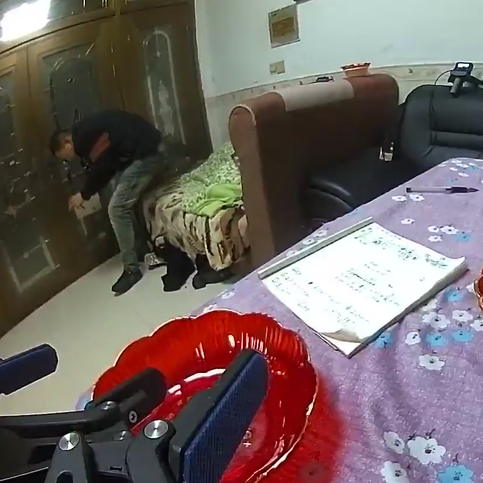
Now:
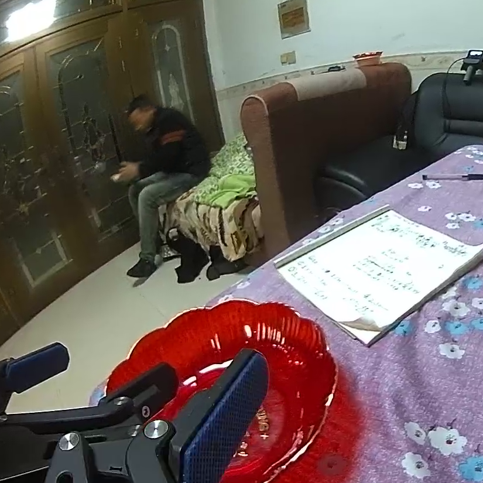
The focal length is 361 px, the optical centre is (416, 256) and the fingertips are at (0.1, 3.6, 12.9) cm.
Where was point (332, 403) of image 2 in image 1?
[313, 413]
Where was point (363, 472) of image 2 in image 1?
[343, 480]
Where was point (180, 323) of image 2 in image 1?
[165, 332]
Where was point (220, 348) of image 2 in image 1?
[204, 357]
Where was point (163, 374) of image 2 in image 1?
[152, 379]
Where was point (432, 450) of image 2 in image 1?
[411, 459]
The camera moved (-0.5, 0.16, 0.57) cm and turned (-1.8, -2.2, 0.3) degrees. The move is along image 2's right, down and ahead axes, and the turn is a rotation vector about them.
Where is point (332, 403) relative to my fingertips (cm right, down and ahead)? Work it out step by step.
Match in image 1: (313, 413)
Lens distortion: too large to triangulate
Depth ≈ 26.1 cm
Right of the camera ≈ -6.5 cm
Down from the camera ≈ 11.5 cm
From the fingertips = (right, down, depth) - fingertips = (-6.5, 11.5, 26.1) - (0.1, 3.6, 12.9) = (-6.6, 7.9, 13.2) cm
Between the fingers? no
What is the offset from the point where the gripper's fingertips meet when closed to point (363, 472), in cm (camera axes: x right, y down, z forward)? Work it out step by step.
Match in image 1: (343, 480)
Lens distortion: too large to triangulate
Depth ≈ 20.8 cm
Right of the camera ≈ -3.5 cm
Down from the camera ≈ 14.4 cm
From the fingertips = (right, down, depth) - fingertips = (-3.5, 14.4, 20.8) - (0.1, 3.6, 12.9) = (-3.6, 10.8, 7.9) cm
Between the fingers? no
